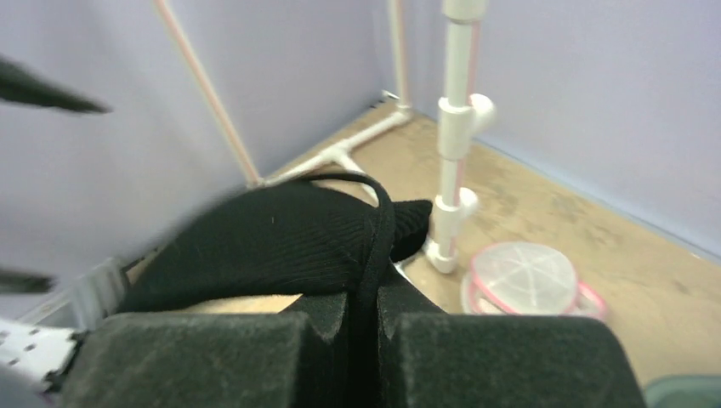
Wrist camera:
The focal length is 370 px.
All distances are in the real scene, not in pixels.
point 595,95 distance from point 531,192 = 19.2 centimeters
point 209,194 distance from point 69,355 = 41.8 centimeters
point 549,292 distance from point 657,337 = 15.2 centimeters
